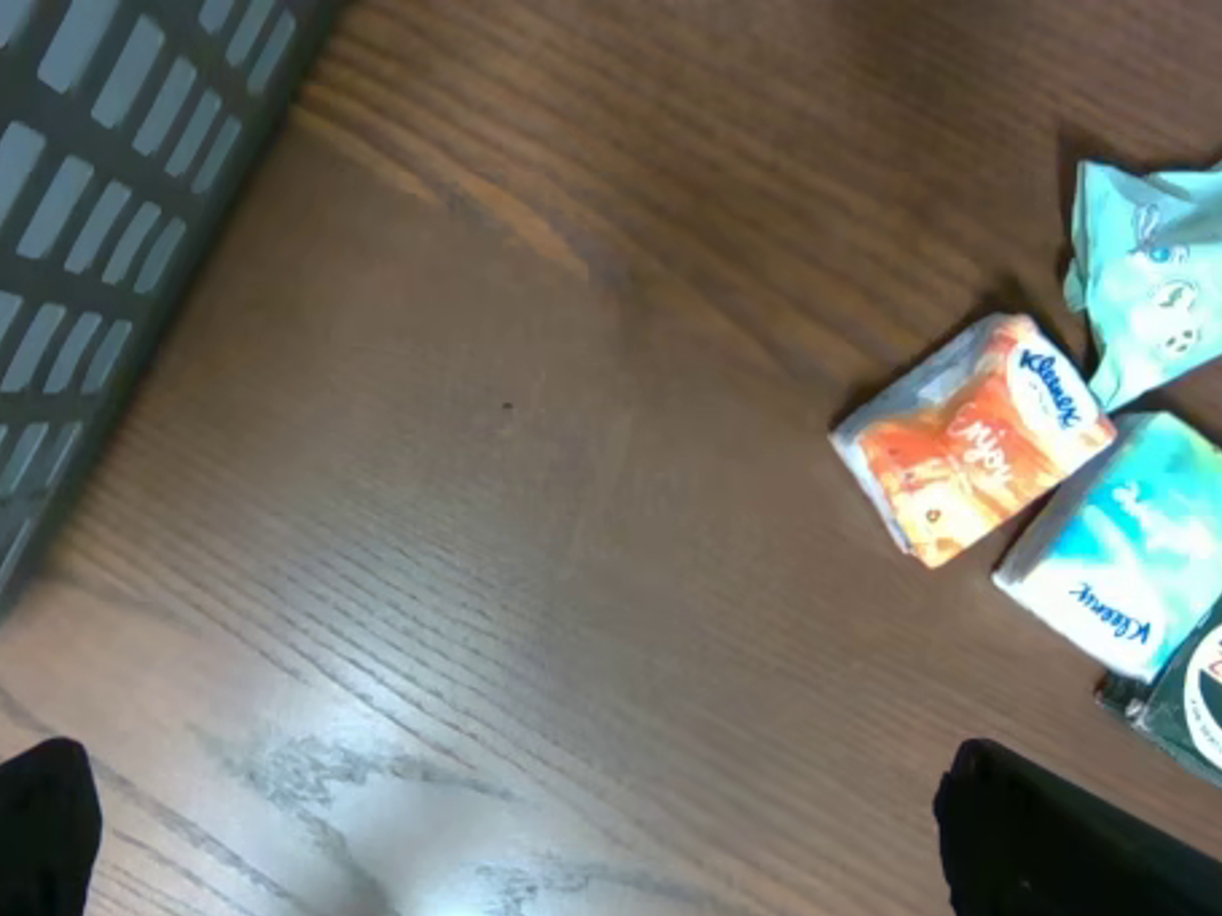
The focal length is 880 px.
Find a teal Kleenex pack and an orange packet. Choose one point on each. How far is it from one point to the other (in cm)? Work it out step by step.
Teal Kleenex pack: at (1142, 538), depth: about 27.3 cm
Orange packet: at (981, 428), depth: about 27.2 cm
Gap in the image plane: about 6.2 cm
Depth gap = 27.3 - 27.2 = 0.1 cm
Total distance = sqrt(gap in the image plane^2 + depth gap^2) = sqrt(6.2^2 + 0.1^2) = 6.2 cm
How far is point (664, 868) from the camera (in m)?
0.316
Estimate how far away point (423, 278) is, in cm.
31.6
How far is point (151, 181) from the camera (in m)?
0.240
